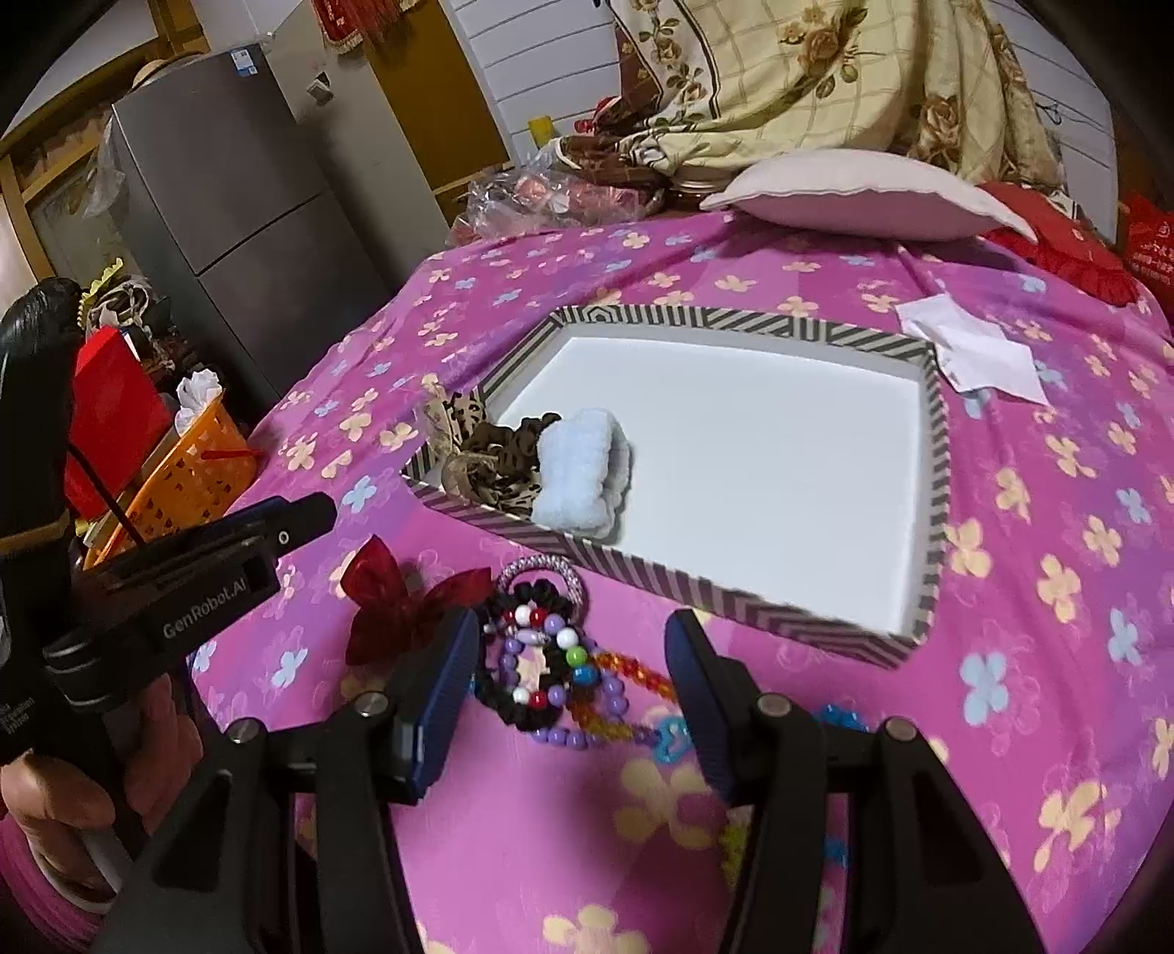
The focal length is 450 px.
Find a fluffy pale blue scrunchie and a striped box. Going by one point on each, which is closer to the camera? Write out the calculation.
Fluffy pale blue scrunchie: pixel (580, 470), depth ~ 24.3 cm
Striped box: pixel (939, 470), depth ~ 17.8 cm
Comparison: 17.8 < 24.3
Answer: striped box
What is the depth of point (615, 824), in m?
0.158
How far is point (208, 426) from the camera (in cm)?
41.4
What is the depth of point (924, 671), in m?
0.148
